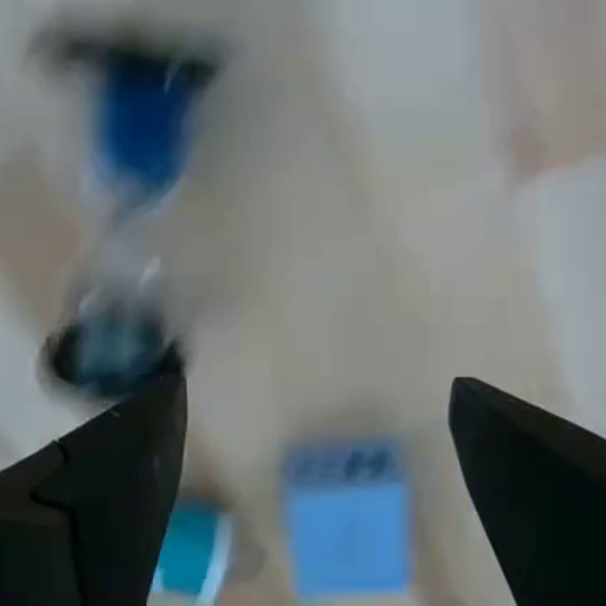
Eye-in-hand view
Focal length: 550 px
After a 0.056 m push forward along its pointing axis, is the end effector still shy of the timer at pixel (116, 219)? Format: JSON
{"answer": true}
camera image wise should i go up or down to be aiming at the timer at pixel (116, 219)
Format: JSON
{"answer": "up"}
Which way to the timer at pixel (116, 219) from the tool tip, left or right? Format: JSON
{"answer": "left"}
